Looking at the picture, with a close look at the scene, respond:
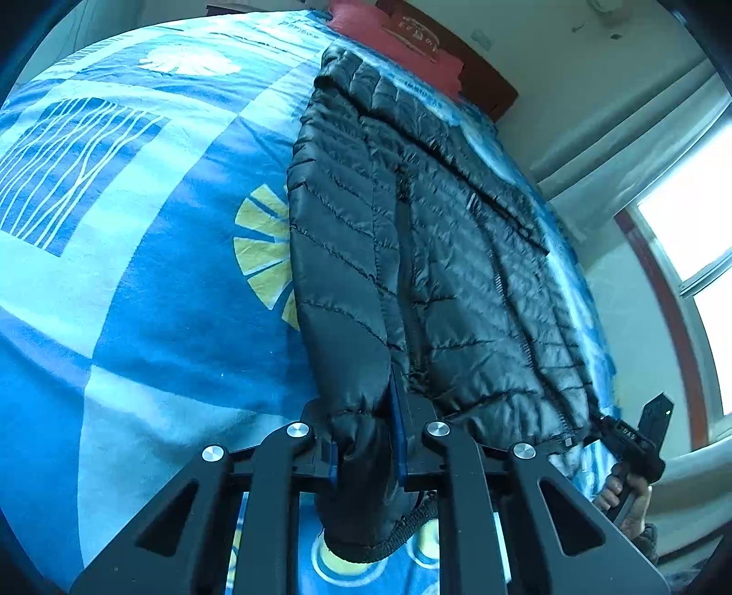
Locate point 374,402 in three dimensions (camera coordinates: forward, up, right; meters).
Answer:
(0.104, -0.037, 0.002)

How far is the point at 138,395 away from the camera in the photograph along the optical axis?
0.08 m

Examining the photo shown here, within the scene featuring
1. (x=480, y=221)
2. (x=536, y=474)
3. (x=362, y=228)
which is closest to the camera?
(x=536, y=474)

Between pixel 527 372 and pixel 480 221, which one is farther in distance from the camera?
pixel 480 221

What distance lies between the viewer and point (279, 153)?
201mm

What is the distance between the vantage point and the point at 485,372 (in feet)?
0.59

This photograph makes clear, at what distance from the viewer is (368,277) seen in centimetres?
15.4

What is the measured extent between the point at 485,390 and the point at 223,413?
0.16 metres

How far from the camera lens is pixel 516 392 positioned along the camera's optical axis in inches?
7.33

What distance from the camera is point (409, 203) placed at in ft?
0.78

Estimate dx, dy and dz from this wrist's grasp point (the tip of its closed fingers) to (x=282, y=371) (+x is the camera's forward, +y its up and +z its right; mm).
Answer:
(2, 2, -43)

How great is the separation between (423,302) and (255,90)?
292 mm

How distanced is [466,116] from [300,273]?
1394 millimetres

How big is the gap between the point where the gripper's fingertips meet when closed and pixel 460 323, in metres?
0.09

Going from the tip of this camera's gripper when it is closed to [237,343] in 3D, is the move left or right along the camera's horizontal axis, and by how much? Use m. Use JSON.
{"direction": "left", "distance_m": 0.064}

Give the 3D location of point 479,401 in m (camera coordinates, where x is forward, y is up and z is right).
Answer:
(0.169, -0.064, 0.073)

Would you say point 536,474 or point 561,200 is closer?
point 536,474

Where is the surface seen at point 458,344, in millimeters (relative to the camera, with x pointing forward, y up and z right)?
(182, -27, 60)

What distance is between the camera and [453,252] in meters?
0.24

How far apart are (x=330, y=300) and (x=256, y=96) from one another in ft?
0.86

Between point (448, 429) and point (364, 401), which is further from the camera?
point (364, 401)

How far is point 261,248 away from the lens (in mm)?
156

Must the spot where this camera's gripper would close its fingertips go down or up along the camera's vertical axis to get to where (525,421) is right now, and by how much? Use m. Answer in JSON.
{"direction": "down", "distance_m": 0.056}

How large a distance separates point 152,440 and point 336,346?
3.67 inches

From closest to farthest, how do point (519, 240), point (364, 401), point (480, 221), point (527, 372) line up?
point (364, 401)
point (527, 372)
point (480, 221)
point (519, 240)

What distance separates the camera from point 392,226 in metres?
0.20

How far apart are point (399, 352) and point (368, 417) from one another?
59 mm
